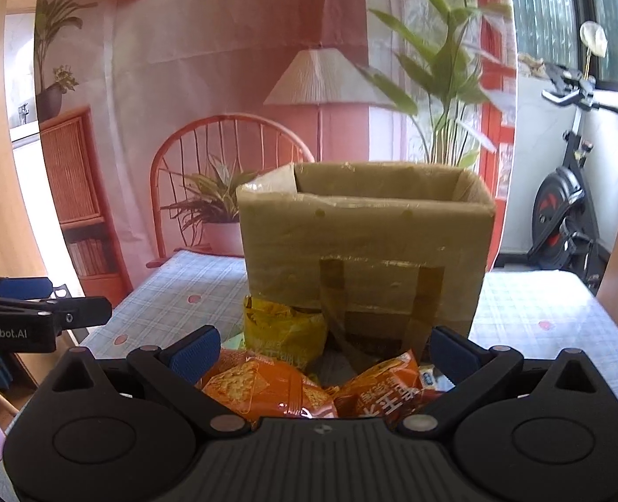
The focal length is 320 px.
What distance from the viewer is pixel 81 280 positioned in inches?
31.61

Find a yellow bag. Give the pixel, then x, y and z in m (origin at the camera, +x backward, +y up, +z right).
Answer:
[282,329], at (-0.377, -0.092, -0.032)

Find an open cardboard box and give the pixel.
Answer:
(365,246)

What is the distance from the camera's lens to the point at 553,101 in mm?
824

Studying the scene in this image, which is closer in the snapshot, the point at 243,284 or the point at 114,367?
the point at 114,367

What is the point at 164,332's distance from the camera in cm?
49.2

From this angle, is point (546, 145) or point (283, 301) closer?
point (283, 301)

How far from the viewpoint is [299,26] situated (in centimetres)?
56.6

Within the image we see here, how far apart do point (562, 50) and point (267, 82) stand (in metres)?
1.90

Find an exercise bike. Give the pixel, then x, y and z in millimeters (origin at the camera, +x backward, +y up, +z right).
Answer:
(567, 202), at (-1038, 200, 1064)

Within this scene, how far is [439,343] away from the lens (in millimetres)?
120

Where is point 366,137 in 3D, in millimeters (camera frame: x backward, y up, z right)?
(-684, 248, 125)

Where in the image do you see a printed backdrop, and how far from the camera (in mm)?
(220, 88), 621 mm

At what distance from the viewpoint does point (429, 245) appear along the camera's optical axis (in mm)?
325

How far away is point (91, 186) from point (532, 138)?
75.49 inches

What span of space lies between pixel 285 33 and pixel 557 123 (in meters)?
1.56

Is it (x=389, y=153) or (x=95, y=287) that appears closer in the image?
(x=389, y=153)

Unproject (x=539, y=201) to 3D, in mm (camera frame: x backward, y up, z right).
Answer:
(-1365, 250, 1174)

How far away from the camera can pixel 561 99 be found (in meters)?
0.78

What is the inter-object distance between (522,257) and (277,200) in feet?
5.32

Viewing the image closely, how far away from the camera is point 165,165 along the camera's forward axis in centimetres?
69.0
